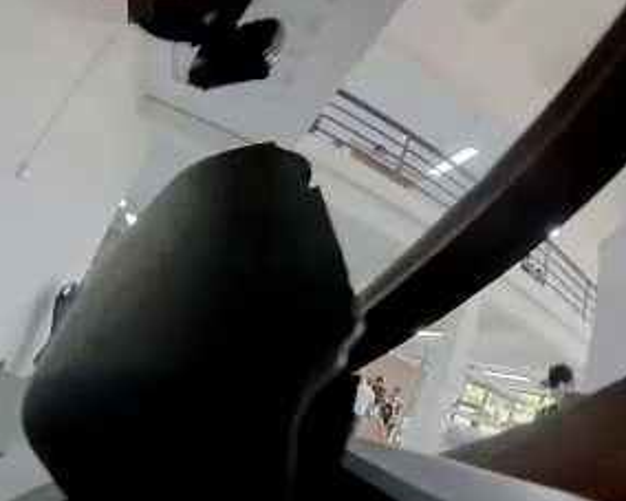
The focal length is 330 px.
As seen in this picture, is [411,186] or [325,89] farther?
[411,186]

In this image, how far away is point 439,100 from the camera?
12.812ft

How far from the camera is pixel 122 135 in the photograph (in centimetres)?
255.2

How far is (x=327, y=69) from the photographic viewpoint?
1.699m

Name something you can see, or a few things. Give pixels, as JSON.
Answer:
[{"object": "black nozzle", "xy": [190, 352]}]

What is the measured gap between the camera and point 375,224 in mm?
3168

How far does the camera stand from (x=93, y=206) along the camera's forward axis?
2.592 meters

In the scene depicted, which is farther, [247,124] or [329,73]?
[247,124]

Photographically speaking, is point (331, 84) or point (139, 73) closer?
point (331, 84)

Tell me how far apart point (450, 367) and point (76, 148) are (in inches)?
152.35

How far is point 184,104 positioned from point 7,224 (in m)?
1.820

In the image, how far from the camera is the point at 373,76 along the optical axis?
376.3 centimetres

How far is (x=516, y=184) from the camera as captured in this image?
0.217 meters

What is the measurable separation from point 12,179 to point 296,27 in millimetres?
1753

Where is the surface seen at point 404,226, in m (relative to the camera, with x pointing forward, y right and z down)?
(3.277, 0.894, -0.237)

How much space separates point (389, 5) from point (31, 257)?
8.326 ft

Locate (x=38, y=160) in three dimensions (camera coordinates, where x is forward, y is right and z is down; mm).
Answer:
(1465, -1528, -545)

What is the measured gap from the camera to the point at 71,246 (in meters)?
2.437
